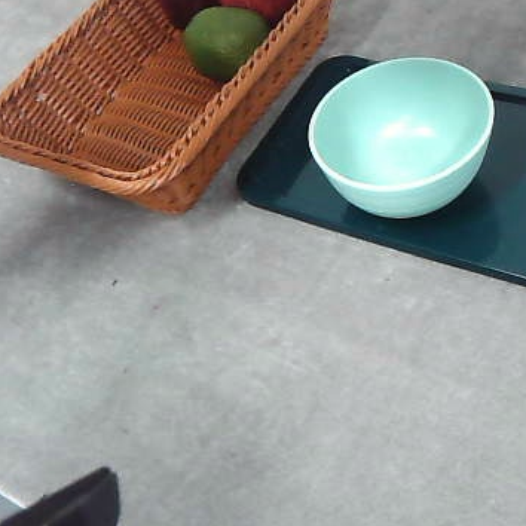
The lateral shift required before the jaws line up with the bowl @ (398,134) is 0.025 m right.
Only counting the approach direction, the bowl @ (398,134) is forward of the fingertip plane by 0.389 m.
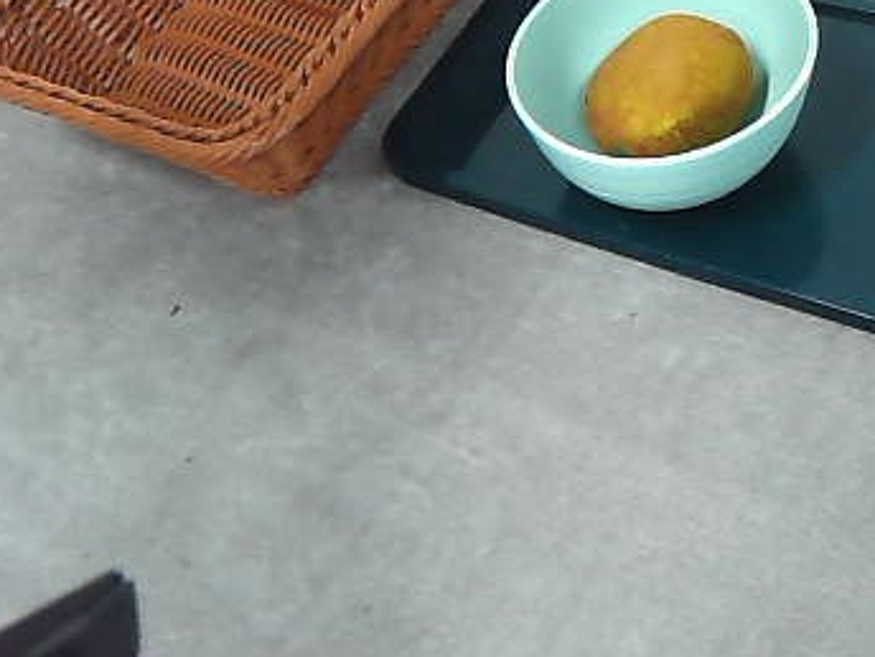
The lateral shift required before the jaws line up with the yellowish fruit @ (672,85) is 0.044 m right.
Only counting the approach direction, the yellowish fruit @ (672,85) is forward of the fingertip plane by 0.341 m.
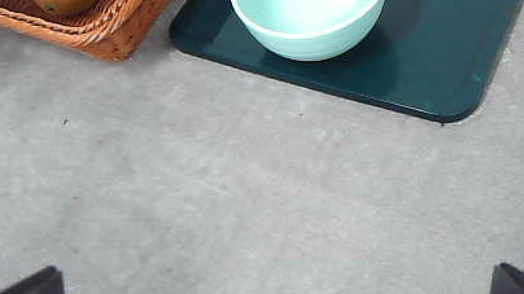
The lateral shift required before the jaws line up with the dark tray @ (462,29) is 0.141 m right.
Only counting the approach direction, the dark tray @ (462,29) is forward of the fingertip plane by 0.346 m.
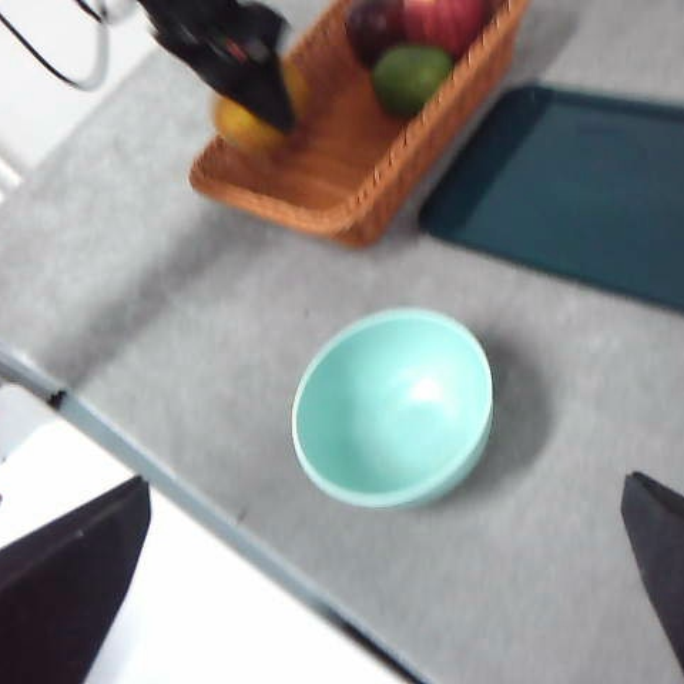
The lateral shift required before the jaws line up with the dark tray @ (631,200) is 0.165 m right.
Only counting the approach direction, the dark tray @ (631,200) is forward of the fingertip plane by 0.334 m.
